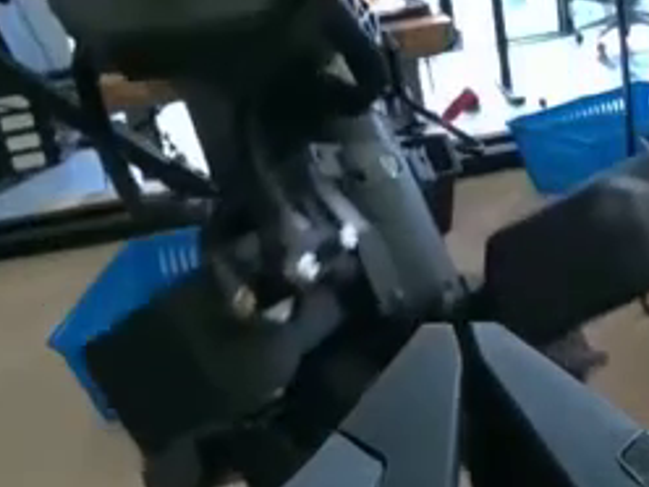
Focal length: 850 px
closer to viewer the surface at column 346, row 87 vs the surface at column 579, row 43: The surface at column 346, row 87.
the surface at column 179, row 244 camera depth: 0.582 meters.
distance between the surface at column 346, row 87 and the surface at column 208, row 428: 0.086 meters.
